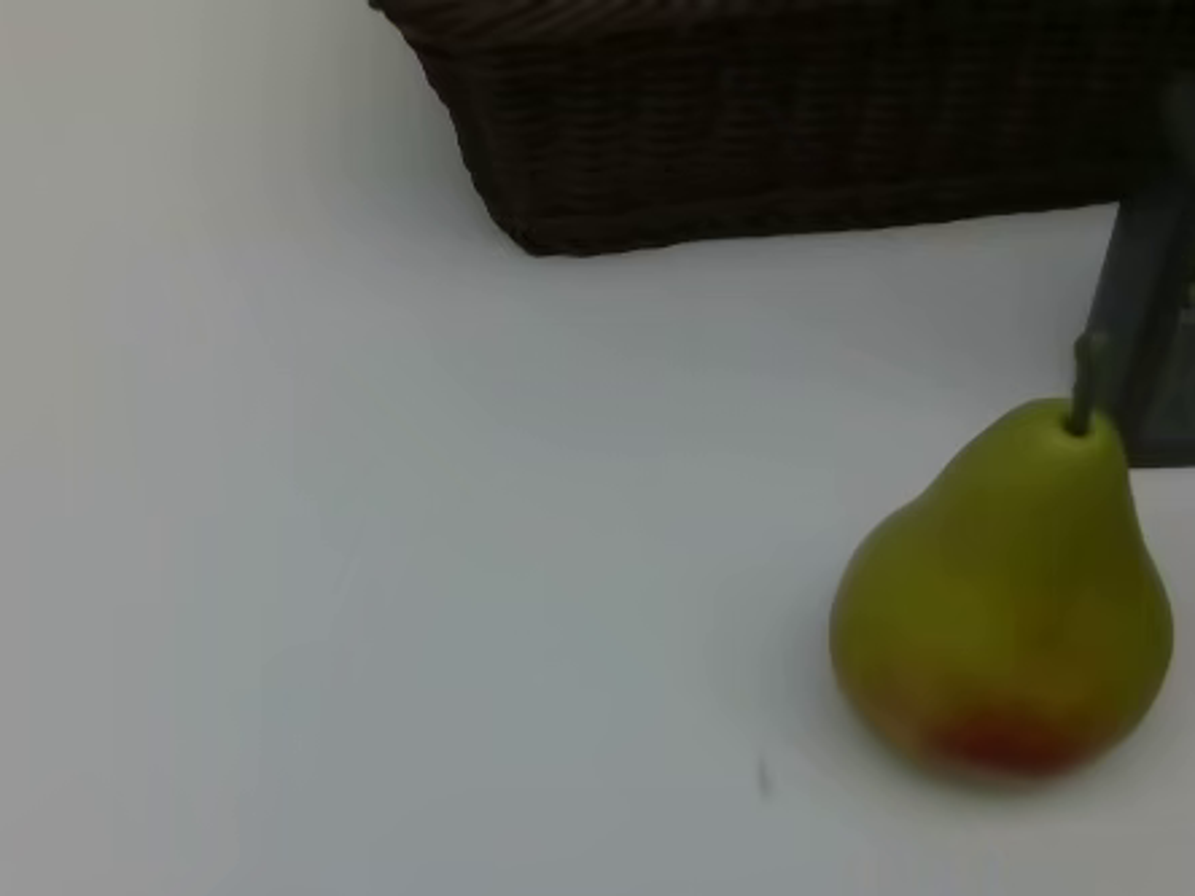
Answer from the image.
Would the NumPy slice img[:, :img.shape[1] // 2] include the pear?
No
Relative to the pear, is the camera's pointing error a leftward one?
Yes
